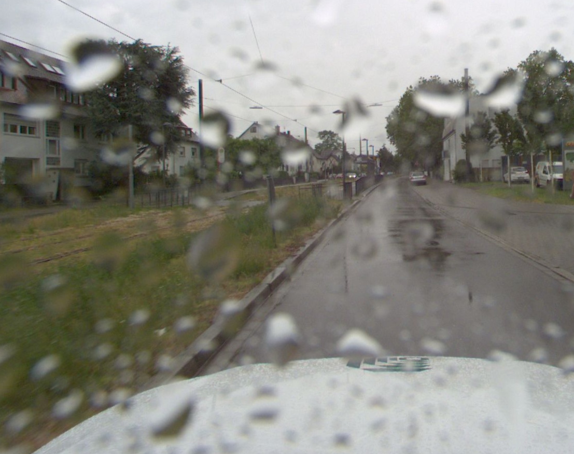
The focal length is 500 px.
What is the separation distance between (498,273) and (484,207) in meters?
12.5

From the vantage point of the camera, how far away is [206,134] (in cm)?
8189

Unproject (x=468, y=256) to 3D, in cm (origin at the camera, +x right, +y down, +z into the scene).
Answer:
(319, 52, 842)

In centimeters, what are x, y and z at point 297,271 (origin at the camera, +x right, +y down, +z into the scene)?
(25, 64, 793)

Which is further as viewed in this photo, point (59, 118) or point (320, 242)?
point (59, 118)

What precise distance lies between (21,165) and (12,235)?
1011 inches

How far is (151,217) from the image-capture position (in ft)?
67.9

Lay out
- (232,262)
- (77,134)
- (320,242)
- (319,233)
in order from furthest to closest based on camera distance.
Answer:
1. (77,134)
2. (319,233)
3. (320,242)
4. (232,262)

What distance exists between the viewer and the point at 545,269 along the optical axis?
693 centimetres

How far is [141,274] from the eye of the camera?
755cm

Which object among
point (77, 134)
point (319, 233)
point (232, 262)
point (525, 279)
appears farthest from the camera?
point (77, 134)

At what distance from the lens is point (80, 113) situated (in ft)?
139

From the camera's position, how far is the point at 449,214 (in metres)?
17.0

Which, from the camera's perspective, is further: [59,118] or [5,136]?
[59,118]

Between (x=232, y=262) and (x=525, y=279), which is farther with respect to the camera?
(x=232, y=262)

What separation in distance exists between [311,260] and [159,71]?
35519 mm

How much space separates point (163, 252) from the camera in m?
8.91

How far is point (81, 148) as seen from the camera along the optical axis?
143ft

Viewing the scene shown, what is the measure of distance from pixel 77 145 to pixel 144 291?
40.1 metres

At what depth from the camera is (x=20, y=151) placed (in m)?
37.0

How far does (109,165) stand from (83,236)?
27.8m

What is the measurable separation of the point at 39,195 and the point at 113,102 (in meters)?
11.8

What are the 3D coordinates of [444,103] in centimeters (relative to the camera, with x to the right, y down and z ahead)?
(2296, -1745, 6817)
